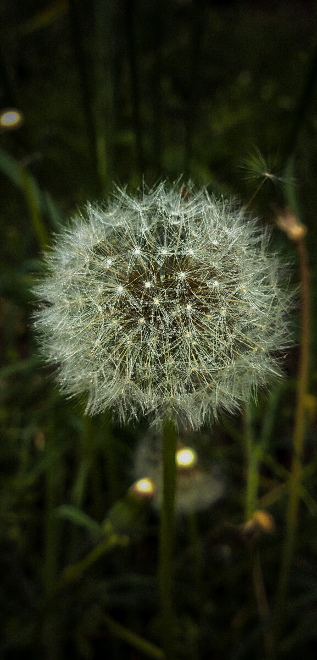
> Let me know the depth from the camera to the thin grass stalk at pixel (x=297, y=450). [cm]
15.7 centimetres.
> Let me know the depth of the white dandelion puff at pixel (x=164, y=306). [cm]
11.2 centimetres.
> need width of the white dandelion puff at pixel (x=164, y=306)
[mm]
47 millimetres.
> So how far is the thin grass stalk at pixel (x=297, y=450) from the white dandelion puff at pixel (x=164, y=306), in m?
0.067 metres.
